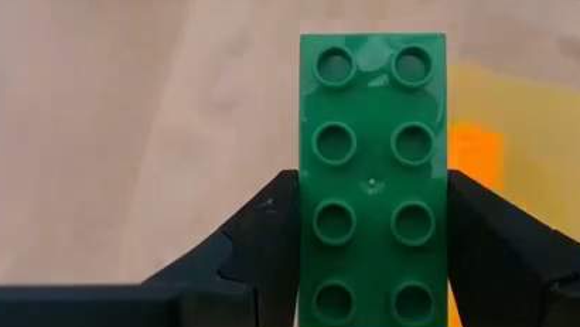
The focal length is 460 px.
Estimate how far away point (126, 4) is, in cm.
29.7
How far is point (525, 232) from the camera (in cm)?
7.3
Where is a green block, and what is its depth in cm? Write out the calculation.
Position in the image: (374, 171)
Edges: (300, 184), (446, 184)
Apparent span = 446 - 300 = 146 px
True span ≈ 3.0 cm
Depth = focal length · true span / apparent span = 460 · 3.0 / 146 = 9.5 cm
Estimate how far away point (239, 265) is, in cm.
6.4
